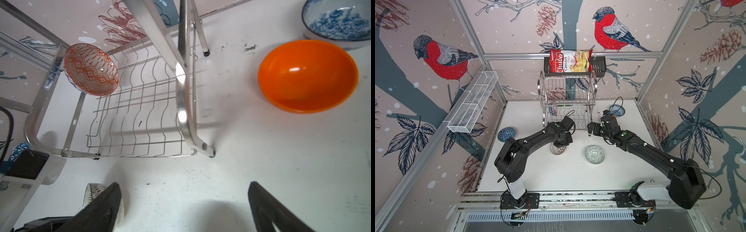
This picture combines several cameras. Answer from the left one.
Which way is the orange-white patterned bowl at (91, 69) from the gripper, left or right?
Left
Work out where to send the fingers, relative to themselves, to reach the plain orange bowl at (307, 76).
Right 205 mm, up 43 mm, forward 154 mm
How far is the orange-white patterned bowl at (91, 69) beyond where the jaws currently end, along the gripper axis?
295 mm
